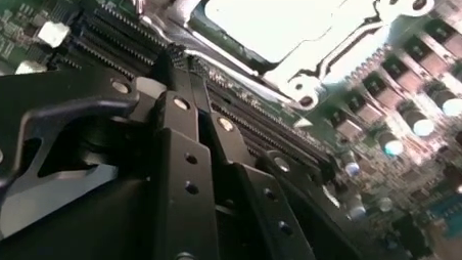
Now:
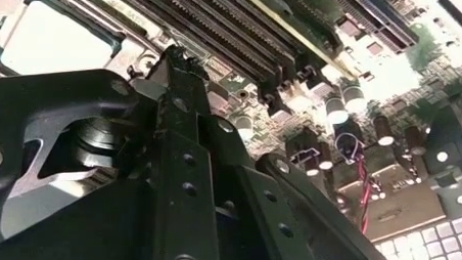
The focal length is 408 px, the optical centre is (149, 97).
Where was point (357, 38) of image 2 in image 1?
out of view
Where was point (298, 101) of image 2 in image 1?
out of view
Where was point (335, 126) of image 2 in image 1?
out of view
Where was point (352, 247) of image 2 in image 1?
on the gripper
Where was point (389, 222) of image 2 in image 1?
out of view
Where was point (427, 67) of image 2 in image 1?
out of view
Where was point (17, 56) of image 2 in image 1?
[230, 2]
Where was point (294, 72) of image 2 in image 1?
out of view
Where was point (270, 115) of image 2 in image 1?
out of view
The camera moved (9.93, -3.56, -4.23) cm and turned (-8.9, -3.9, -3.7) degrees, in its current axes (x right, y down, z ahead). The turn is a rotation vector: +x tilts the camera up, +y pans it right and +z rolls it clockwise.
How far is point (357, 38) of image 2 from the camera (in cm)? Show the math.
Same point in image 1: out of view, so can't triangulate
Depth by eye ≈ 15.4 cm
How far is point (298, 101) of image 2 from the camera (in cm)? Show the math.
Same point in image 1: out of view, so can't triangulate
Depth by eye ≈ 15.7 cm
